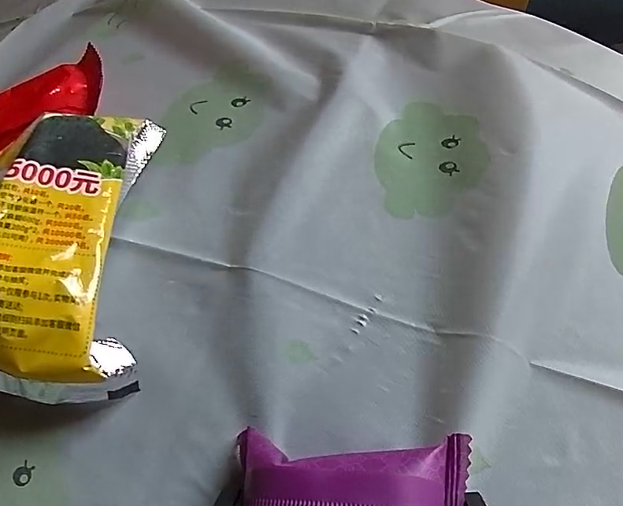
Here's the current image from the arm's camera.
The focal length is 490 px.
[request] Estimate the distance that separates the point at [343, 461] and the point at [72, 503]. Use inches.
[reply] Straight line: 3 inches.
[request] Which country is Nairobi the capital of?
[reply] Kenya
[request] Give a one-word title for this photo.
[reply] Packets
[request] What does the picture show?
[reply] It shows red, yellow and purple packets over a wrinkled pale cloth with green cartoon faces.
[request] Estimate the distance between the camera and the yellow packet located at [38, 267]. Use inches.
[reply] The camera is 5 inches from the yellow packet located at [38, 267].
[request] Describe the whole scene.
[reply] A creased, pale grey-white cloth printed with smiling green cartoon shapes covers the surface. A yellow packet with Chinese text and silvery ends lies at the left, overlapping a shiny red packet. A purple wrapped item is at the bottom edge, with dark parts showing on either side of it.
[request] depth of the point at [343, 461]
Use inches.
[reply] Somewhere near 4 inches.
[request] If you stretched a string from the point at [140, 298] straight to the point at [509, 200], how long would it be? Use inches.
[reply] Around 5 inches.
